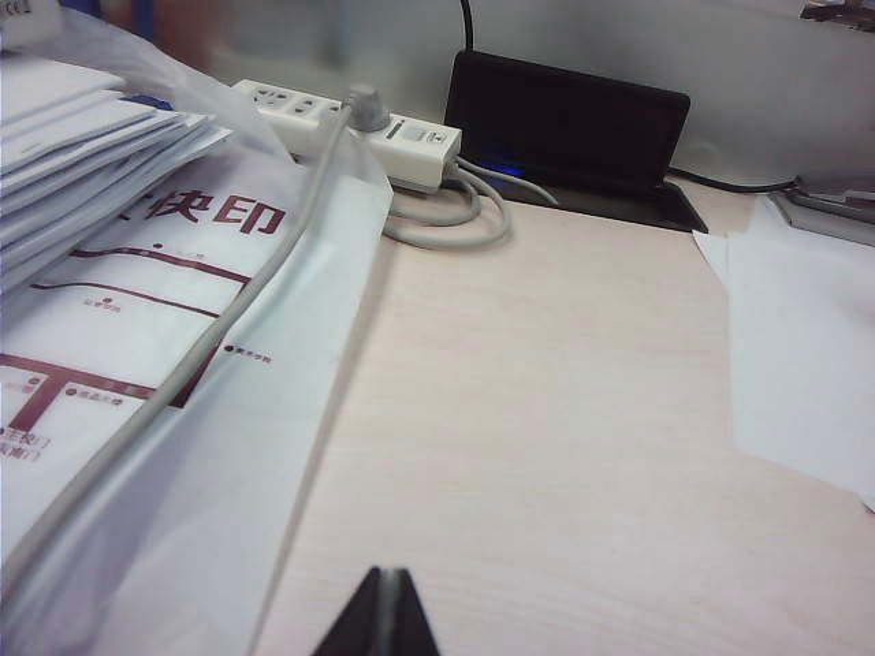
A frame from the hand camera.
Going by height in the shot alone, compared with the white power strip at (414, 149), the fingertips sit lower.
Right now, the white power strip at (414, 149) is 0.42 meters from the gripper tips.
